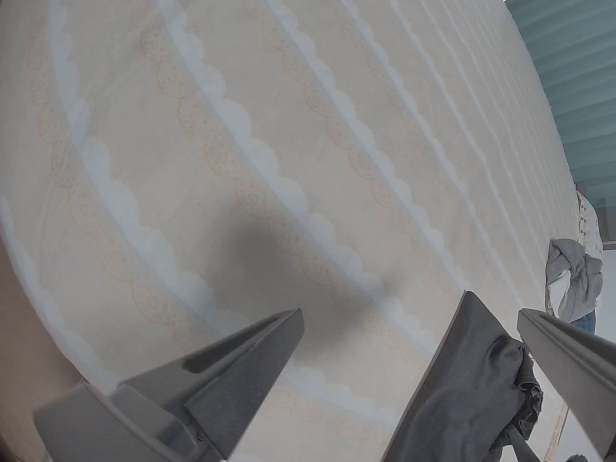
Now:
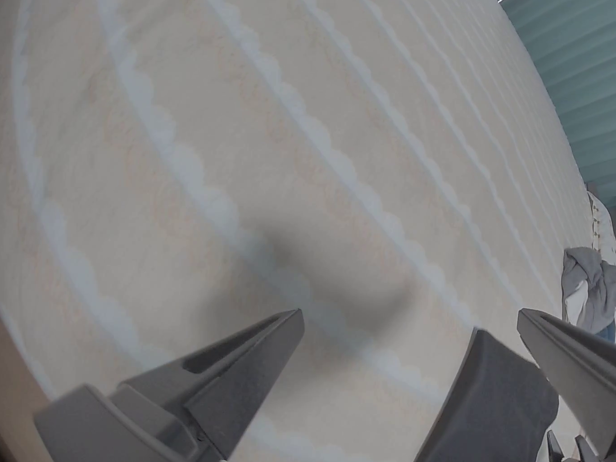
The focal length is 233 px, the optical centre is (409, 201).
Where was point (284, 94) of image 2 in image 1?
[318, 69]
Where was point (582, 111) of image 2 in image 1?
[576, 113]
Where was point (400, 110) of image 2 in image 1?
[412, 94]
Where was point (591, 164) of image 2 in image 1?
[582, 165]
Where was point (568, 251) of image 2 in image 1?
[553, 242]
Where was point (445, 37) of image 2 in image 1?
[452, 32]
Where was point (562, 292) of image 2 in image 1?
[546, 278]
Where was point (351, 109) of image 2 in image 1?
[372, 88]
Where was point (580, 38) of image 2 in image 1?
[580, 42]
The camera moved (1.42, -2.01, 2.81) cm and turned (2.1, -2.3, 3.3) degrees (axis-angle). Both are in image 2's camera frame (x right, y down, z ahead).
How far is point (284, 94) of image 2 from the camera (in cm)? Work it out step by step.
Match in image 1: (318, 69)
Lens distortion: too large to triangulate
Estimated depth ≈ 13.4 cm
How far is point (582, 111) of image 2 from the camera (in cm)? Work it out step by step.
Match in image 1: (576, 113)
Lens distortion: too large to triangulate
Estimated depth ≈ 117.4 cm
